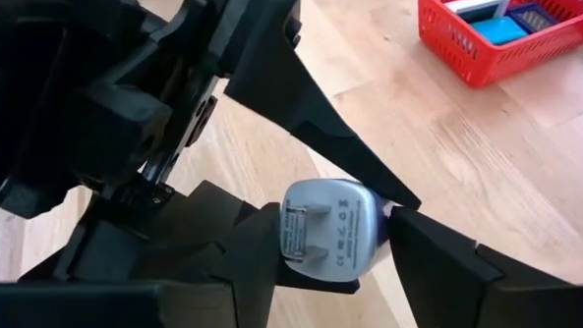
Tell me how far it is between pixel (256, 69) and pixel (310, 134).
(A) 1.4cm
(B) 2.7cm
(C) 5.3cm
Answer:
(B) 2.7cm
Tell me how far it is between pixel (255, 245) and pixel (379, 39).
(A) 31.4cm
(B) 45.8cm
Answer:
(A) 31.4cm
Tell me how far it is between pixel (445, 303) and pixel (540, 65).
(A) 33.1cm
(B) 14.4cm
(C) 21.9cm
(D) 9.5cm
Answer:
(A) 33.1cm
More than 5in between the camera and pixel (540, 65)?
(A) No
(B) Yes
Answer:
(B) Yes
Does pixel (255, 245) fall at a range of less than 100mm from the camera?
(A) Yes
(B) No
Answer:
(A) Yes
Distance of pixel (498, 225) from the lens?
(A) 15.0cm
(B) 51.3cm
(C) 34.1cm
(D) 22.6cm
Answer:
(D) 22.6cm
